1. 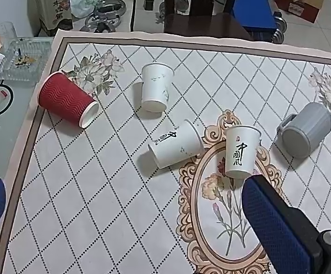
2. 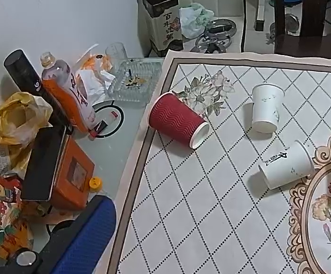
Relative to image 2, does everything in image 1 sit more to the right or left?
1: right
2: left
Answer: 2
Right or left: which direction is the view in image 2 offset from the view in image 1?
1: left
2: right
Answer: 1
